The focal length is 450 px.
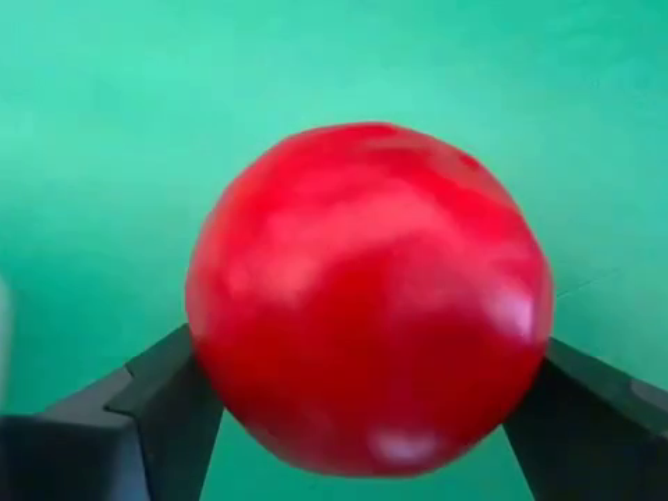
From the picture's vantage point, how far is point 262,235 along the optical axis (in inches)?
2.75

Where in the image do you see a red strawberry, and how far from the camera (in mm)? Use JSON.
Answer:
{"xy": [368, 295], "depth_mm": 66}

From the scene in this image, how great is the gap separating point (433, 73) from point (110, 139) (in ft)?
0.485

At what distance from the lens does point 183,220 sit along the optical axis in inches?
7.99

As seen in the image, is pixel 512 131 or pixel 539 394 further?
pixel 512 131

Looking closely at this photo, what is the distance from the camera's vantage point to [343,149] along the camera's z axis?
2.99 inches

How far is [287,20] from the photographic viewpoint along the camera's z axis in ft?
0.630

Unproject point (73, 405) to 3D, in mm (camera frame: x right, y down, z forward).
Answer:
(-36, 21, 60)

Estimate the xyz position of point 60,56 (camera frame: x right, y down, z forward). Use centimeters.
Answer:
(-13.1, -9.3, 21.1)

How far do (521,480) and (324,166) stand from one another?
0.171 m

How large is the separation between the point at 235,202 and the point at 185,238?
5.37 inches

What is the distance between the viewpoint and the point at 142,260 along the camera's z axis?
207 millimetres

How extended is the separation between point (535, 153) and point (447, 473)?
13.4cm

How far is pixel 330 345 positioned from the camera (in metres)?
0.066

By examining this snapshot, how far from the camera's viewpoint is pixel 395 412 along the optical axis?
0.068 metres

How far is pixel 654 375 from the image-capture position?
0.172m

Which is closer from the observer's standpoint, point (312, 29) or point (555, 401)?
point (555, 401)

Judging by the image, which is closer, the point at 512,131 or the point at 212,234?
the point at 212,234
